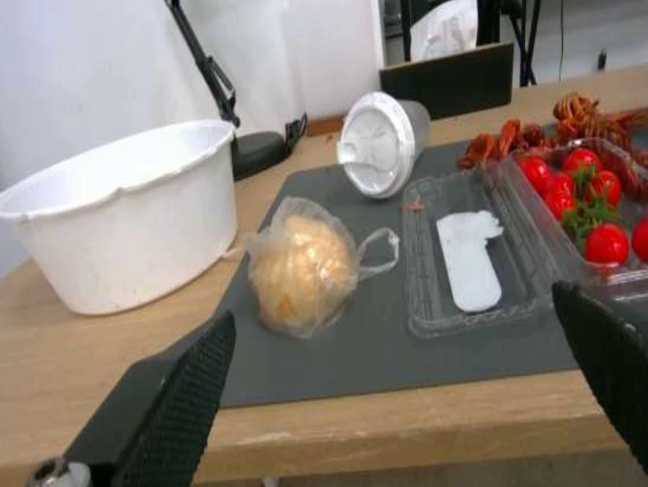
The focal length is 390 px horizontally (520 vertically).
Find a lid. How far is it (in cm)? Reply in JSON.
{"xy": [376, 144], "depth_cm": 42.8}
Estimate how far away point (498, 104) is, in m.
0.693
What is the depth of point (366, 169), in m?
0.441
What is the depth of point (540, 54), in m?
2.559
